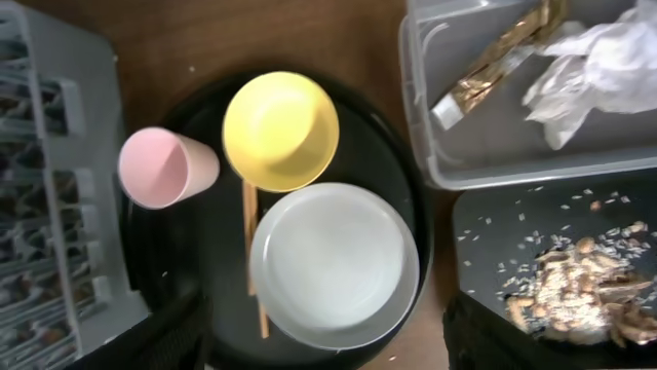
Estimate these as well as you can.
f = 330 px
**Can I get the width of the yellow round bowl @ (281, 130)?
1: 5 centimetres
2: 8 centimetres
3: 12 centimetres
4: 3 centimetres**
3

